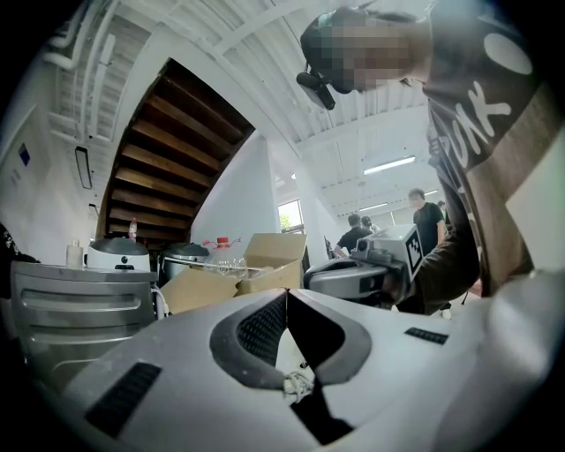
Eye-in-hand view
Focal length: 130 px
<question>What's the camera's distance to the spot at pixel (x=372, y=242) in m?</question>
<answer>0.18</answer>
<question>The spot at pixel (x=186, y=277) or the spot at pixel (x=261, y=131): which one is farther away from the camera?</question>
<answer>spot at pixel (x=261, y=131)</answer>
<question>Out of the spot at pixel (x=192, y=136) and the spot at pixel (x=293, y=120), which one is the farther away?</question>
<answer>spot at pixel (x=293, y=120)</answer>
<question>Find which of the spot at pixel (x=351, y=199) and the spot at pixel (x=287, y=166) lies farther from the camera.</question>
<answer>spot at pixel (x=351, y=199)</answer>
